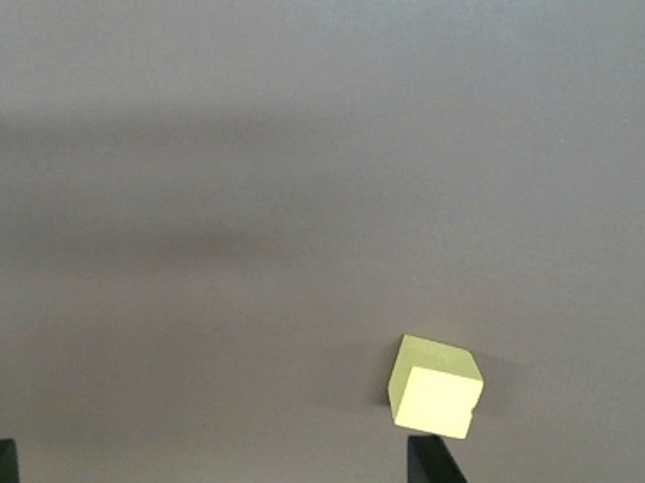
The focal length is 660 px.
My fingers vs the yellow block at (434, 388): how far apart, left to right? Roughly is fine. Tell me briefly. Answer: About 16 centimetres right, I think.
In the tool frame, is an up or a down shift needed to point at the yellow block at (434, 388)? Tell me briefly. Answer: It's down in the gripper's frame.
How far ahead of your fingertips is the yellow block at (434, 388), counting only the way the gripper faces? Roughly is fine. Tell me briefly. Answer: Roughly 38 centimetres.
